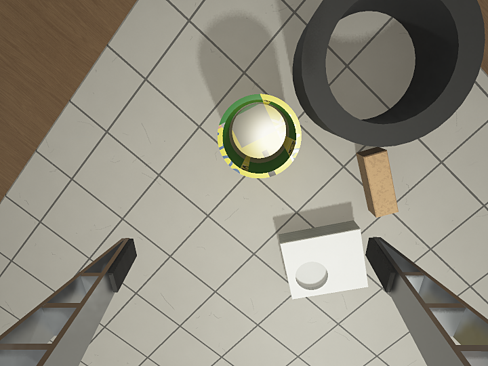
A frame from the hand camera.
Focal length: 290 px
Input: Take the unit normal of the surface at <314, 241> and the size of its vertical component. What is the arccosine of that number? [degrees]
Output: 1
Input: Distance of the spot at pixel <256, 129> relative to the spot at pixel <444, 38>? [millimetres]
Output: 132
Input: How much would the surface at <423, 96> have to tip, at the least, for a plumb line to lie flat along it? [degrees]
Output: 0
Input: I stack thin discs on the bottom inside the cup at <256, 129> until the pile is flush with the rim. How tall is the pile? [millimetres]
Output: 42
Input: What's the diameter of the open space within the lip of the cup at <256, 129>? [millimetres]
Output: 48
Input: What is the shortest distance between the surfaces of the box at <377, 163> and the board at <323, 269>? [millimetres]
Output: 15
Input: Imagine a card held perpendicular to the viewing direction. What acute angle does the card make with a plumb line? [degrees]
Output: 74
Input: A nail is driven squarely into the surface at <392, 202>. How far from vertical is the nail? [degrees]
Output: 1
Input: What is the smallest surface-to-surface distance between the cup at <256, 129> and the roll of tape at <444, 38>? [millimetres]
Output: 11
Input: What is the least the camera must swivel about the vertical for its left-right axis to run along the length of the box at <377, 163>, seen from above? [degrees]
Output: 73
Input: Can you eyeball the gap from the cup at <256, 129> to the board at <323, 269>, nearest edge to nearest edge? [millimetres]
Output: 66
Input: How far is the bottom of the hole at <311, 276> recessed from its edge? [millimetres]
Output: 4
